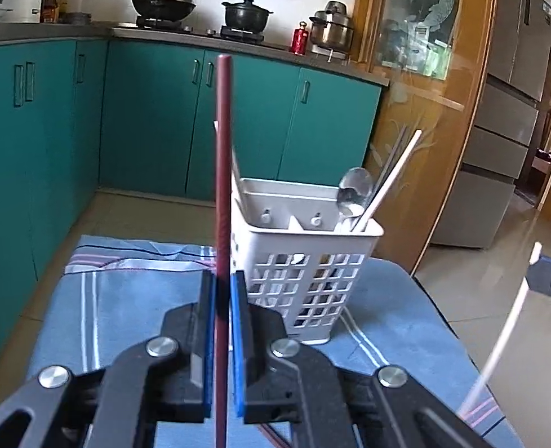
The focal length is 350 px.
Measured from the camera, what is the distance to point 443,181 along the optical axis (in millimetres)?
1112

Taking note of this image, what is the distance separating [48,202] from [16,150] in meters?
0.282

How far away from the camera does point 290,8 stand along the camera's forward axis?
166.5cm

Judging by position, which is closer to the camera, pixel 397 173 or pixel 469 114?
pixel 397 173

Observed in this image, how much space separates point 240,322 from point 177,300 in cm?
32.6

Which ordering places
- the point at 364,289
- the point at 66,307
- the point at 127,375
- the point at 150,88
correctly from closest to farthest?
the point at 127,375 → the point at 66,307 → the point at 364,289 → the point at 150,88

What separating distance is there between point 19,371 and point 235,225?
2.427 ft

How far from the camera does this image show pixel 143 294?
383 millimetres

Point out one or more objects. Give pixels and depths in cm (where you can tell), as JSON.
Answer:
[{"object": "wood-framed glass door", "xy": [435, 60]}, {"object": "blue striped cloth", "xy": [109, 312], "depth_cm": 34.3}, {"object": "metal spoon", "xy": [352, 189], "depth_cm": 35.4}, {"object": "dark red chopstick", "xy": [223, 171]}, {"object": "white slotted utensil basket", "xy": [305, 278], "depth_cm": 32.2}]

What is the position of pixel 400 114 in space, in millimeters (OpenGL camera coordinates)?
(563, 462, -1398)

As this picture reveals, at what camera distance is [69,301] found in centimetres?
33.3

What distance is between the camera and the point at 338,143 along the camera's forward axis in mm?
1588

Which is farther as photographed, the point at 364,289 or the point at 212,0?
the point at 212,0

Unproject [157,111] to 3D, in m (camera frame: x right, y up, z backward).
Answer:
(-0.495, 0.476, -1.356)

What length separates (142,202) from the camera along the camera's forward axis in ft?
4.917

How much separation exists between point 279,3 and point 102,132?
118.4 cm

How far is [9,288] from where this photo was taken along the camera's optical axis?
66.2 cm

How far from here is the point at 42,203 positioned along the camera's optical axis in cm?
83.0
